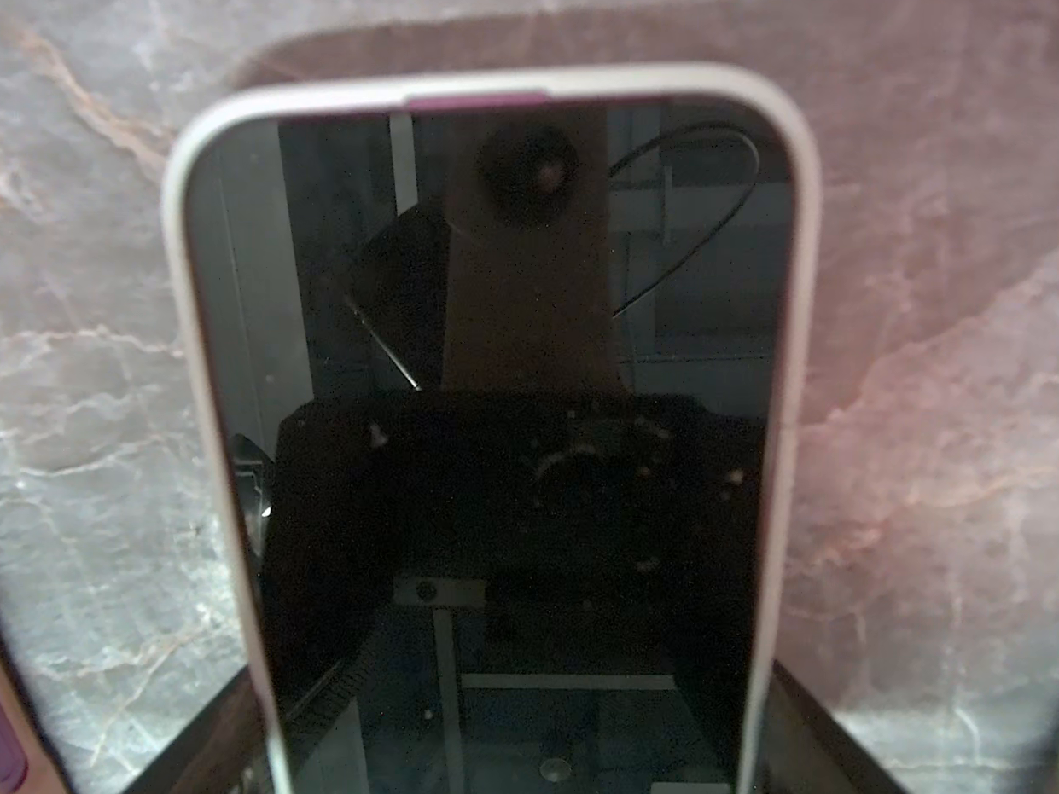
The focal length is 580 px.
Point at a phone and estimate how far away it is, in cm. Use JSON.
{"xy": [491, 269], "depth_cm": 7.2}
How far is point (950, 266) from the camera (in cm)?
7.7
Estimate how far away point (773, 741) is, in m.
0.082
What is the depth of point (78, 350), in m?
0.083
